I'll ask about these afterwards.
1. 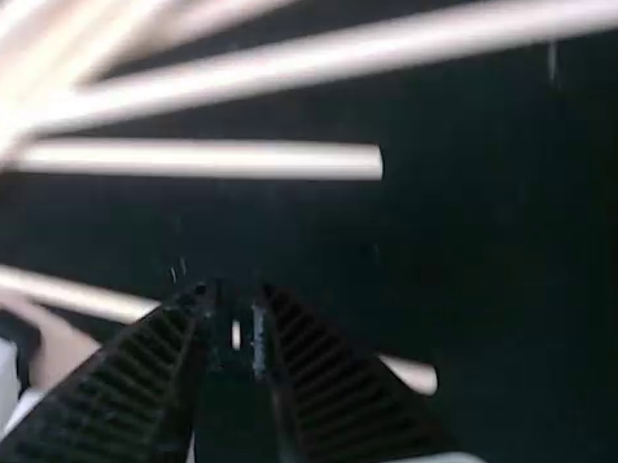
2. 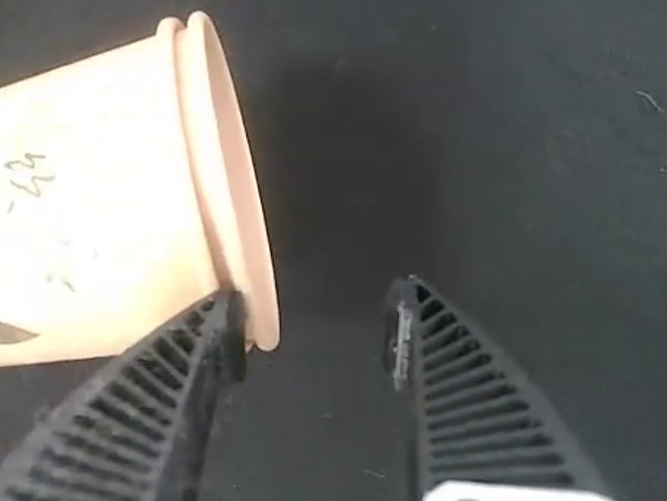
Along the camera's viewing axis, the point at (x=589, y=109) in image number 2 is 0.20 m out.
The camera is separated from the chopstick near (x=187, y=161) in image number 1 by 0.14 m.
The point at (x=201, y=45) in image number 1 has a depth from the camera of 0.13 m.
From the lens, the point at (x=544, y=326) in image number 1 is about 0.16 m away.
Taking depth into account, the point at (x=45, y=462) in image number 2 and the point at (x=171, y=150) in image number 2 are 0.06 m apart.
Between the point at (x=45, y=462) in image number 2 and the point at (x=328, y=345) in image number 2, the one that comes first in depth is the point at (x=45, y=462) in image number 2.
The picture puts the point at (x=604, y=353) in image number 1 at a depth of 0.17 m.
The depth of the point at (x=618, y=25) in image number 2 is 0.20 m.
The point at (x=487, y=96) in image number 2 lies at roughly 0.20 m from the camera.
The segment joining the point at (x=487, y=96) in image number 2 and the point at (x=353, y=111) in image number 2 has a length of 0.04 m.
